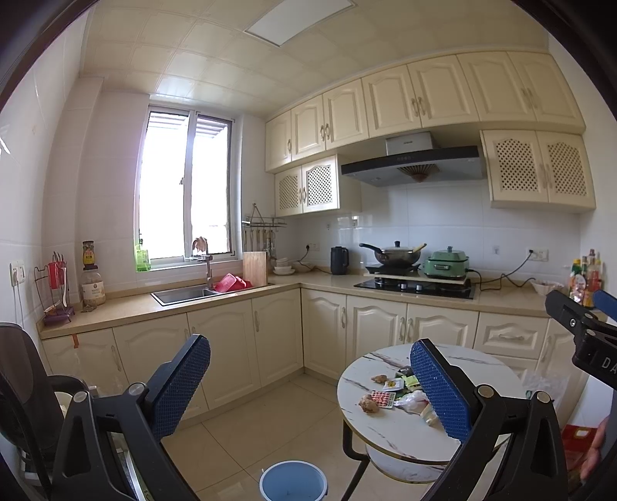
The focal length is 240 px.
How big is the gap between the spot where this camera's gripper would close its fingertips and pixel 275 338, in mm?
1627

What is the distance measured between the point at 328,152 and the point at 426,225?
0.948 m

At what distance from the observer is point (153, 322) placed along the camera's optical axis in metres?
1.040

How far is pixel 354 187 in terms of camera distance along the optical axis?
6.516 ft

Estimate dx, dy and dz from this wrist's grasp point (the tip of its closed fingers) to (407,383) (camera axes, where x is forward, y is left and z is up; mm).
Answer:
(455, -262, -270)

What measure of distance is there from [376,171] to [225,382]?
1.684 meters

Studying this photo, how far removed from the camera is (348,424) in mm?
494

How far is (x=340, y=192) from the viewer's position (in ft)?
6.078

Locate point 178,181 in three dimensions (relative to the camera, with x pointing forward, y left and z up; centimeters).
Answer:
(175.5, 113.0, 76.6)

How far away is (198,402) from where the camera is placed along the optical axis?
4.041ft

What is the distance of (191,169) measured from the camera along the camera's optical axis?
1812 mm

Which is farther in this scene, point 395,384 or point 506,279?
point 506,279

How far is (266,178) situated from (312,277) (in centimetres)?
109.4

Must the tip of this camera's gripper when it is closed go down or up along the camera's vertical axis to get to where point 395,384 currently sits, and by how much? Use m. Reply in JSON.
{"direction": "down", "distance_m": 0.280}

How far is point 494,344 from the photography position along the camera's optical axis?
3.147ft

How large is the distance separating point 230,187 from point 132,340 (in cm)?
163.3

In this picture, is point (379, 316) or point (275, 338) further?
point (275, 338)

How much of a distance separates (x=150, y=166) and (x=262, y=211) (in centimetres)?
114.0

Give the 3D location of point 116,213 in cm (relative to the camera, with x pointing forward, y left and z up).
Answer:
(129.4, 138.6, 41.5)

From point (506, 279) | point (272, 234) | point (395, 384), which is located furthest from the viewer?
point (272, 234)

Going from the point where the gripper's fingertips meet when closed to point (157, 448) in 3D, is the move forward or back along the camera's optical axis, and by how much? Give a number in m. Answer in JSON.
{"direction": "back", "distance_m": 0.085}

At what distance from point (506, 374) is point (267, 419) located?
1.367 metres

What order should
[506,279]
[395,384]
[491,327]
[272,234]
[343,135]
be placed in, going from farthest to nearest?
[272,234] → [343,135] → [506,279] → [491,327] → [395,384]

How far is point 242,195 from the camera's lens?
2091 mm

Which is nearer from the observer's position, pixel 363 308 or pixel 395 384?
pixel 395 384

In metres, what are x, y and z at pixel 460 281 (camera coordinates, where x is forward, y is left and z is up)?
(1.180, -0.823, -0.055)

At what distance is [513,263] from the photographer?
1.273 m
